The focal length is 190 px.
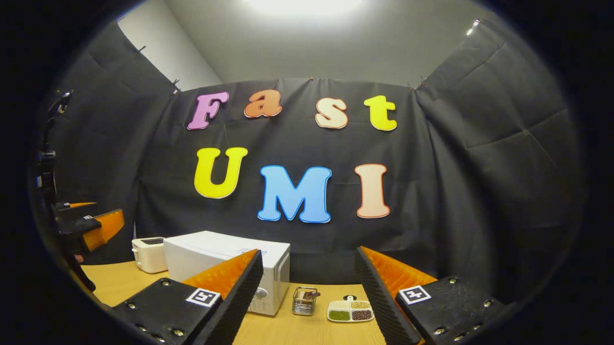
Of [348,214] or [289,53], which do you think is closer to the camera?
[348,214]

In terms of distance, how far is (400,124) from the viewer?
0.95 meters

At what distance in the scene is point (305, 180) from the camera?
878 millimetres

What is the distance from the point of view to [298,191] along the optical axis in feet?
2.83

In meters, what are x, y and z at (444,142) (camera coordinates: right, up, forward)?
(0.740, 0.184, 0.771)

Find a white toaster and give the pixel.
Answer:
[149, 253]

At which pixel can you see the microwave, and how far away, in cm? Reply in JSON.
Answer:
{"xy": [215, 250], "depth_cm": 47.7}

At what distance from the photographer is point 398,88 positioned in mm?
1033

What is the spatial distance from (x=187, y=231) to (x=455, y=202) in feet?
4.48

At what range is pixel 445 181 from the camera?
0.71 metres

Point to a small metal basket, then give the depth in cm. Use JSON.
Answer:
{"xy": [305, 300], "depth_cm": 43.4}

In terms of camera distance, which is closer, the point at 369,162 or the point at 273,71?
the point at 369,162

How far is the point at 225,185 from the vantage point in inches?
33.94

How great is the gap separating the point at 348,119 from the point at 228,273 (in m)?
1.01

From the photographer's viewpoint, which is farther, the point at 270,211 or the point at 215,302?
the point at 270,211

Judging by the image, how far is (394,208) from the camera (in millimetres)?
805

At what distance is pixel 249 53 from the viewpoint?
76.68 inches

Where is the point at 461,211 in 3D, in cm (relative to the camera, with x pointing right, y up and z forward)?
(70.3, -19.9, 59.2)

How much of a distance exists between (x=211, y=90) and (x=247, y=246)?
1.17 meters

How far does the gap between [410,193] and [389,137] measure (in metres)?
0.36
